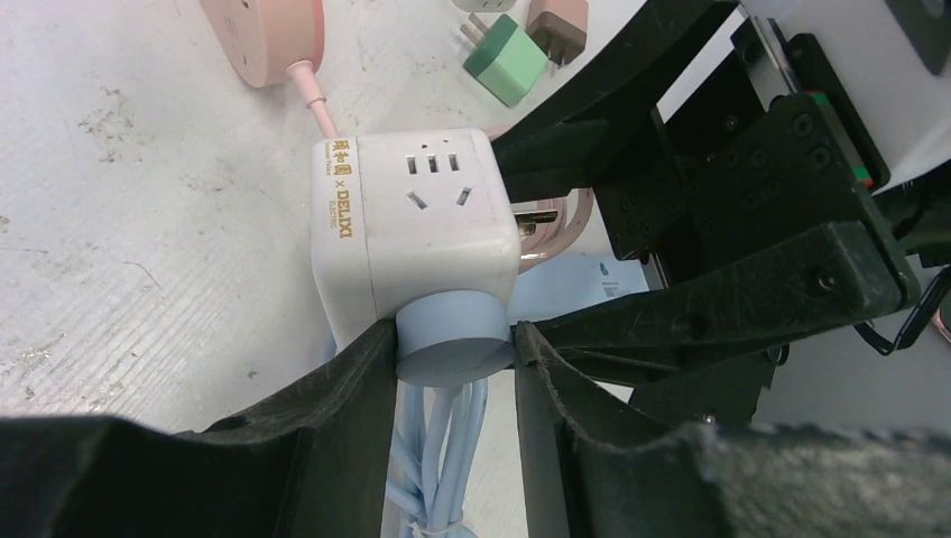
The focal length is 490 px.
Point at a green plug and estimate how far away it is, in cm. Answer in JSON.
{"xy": [506, 61], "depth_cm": 32.1}
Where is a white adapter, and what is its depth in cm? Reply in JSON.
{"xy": [414, 230], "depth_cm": 13.2}
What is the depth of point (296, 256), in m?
0.262
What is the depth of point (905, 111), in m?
0.115
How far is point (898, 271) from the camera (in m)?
0.109
